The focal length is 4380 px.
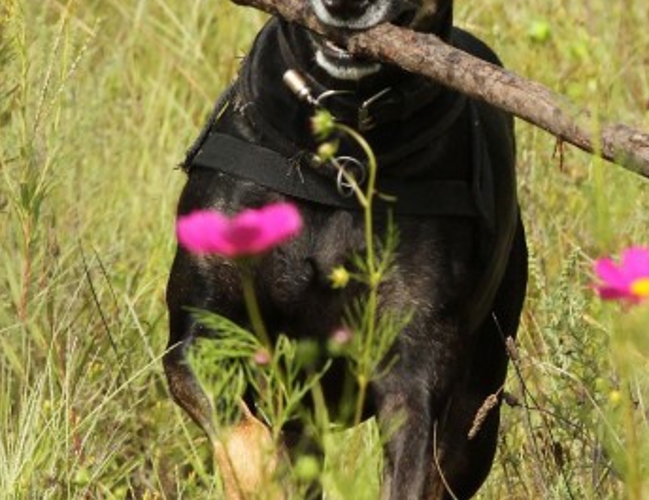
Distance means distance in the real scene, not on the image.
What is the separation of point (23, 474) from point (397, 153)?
1.04 metres

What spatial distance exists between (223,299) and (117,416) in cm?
63

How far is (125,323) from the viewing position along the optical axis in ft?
31.6

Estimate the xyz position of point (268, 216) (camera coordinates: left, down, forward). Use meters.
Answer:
(0.07, -0.04, 5.28)

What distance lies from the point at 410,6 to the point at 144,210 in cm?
216

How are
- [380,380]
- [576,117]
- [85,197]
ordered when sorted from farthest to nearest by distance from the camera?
1. [85,197]
2. [380,380]
3. [576,117]

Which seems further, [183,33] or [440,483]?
[183,33]

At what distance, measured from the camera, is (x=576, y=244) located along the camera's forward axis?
10.3 meters

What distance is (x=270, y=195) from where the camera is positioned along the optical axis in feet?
27.8

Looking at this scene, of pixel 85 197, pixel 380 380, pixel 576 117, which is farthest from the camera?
pixel 85 197

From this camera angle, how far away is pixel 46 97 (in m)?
8.72

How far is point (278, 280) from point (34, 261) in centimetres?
103

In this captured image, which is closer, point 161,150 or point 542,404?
point 542,404

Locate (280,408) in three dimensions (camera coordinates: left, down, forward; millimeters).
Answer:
(60, 215, 5956)

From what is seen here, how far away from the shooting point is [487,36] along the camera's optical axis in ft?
40.5

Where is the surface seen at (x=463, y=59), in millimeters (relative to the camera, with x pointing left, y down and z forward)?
(-235, -324, 7434)

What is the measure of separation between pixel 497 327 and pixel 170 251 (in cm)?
133

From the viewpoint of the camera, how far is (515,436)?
365 inches

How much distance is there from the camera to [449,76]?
24.4ft

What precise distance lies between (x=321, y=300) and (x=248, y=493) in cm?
280

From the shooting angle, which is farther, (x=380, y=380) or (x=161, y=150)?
(x=161, y=150)

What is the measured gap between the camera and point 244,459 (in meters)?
8.28

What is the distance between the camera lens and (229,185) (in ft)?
28.0
